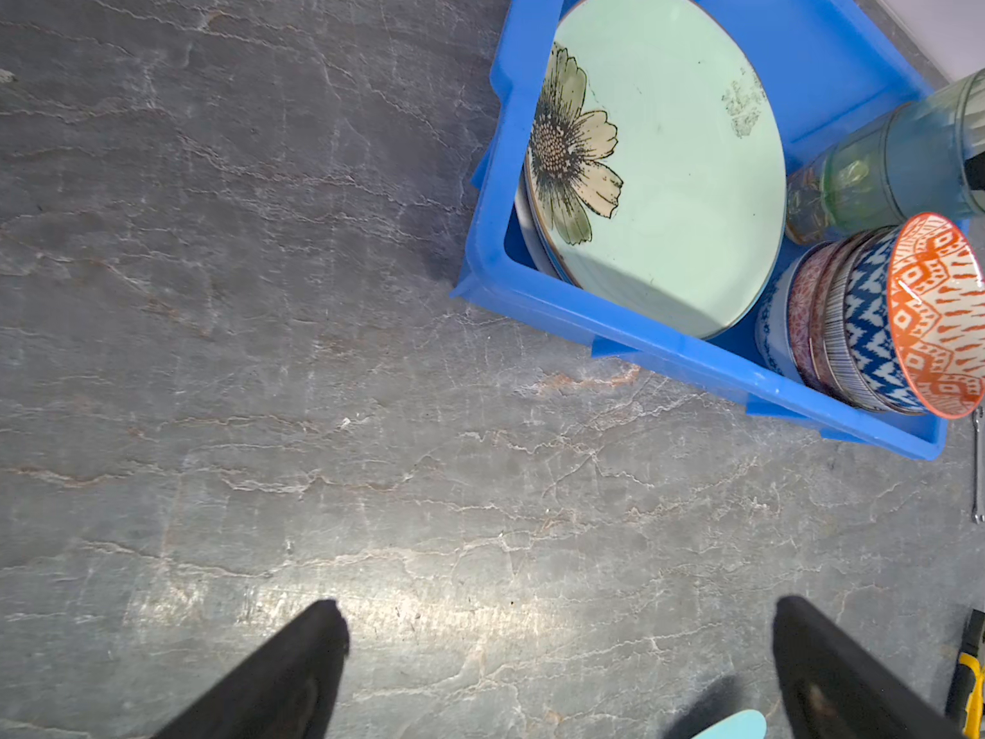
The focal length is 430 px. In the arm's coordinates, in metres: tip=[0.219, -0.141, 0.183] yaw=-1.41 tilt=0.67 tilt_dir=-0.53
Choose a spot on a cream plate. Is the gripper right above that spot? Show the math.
Cream plate: at (654, 164)
Where the gripper would land: (407, 485)
Error right in the image ≈ 0.146 m
Error up in the image ≈ 0.186 m
Image right, in the arm's axes = (cos(yaw), sin(yaw)) = (cos(-1.41), sin(-1.41)) = (0.160, -0.987)
Image up, in the arm's axes = (-sin(yaw), cos(yaw)) = (0.987, 0.160)
Move = error right * image right + error up * image up = 0.146 * (0.160, -0.987) + 0.186 * (0.987, 0.160) = (0.207, -0.114) m
Goal = tip + move = (0.219, -0.141) + (0.207, -0.114) = (0.426, -0.255) m
Distance to move = sqrt(0.207^2 + (-0.114)^2) = 0.236 m
Lined up (within 0.02 m)? 0.236 >= 0.02, so no
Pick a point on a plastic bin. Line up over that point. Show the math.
Plastic bin: at (834, 73)
Where the gripper would land: (407, 485)
Error right in the image ≈ 0.275 m
Error up in the image ≈ 0.259 m
Image right, in the arm's axes = (cos(yaw), sin(yaw)) = (cos(-1.41), sin(-1.41)) = (0.160, -0.987)
Image up, in the arm's axes = (-sin(yaw), cos(yaw)) = (0.987, 0.160)
Move = error right * image right + error up * image up = 0.275 * (0.160, -0.987) + 0.259 * (0.987, 0.160) = (0.300, -0.230) m
Goal = tip + move = (0.219, -0.141) + (0.300, -0.230) = (0.519, -0.371) m
Distance to move = sqrt(0.300^2 + (-0.230)^2) = 0.378 m
Lined up before the move (within 0.02 m)? 0.378 >= 0.02, so no
